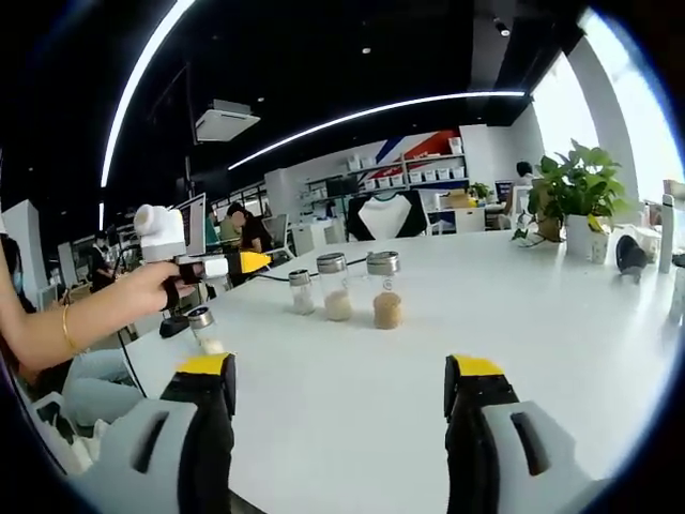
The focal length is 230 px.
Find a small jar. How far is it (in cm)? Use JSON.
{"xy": [332, 265], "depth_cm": 39.4}
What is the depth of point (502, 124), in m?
3.236
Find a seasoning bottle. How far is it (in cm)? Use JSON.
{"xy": [383, 262], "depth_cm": 33.7}
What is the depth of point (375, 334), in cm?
34.8
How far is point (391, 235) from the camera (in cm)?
124.5
